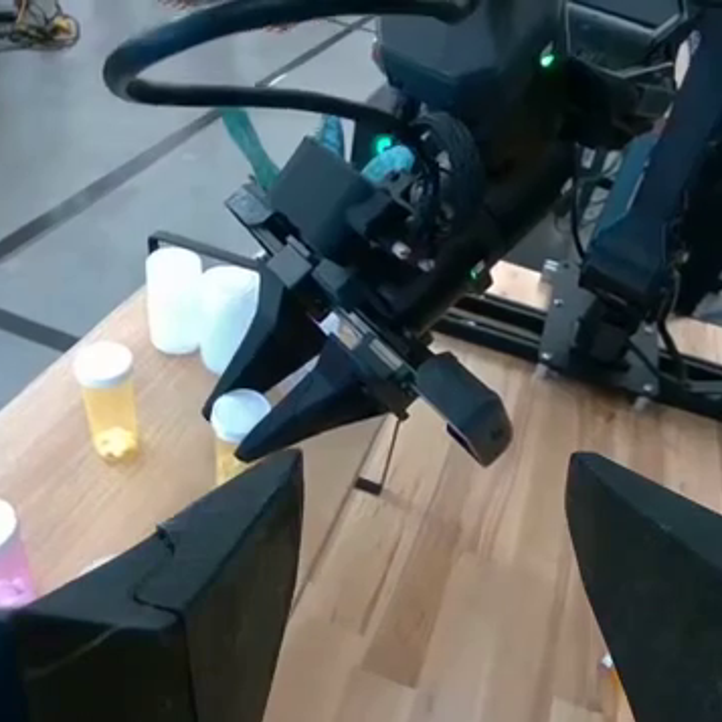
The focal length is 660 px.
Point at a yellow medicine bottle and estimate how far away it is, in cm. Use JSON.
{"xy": [104, 361], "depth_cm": 32.0}
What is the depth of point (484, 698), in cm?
43.0
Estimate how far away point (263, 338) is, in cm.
29.7
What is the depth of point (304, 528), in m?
0.33
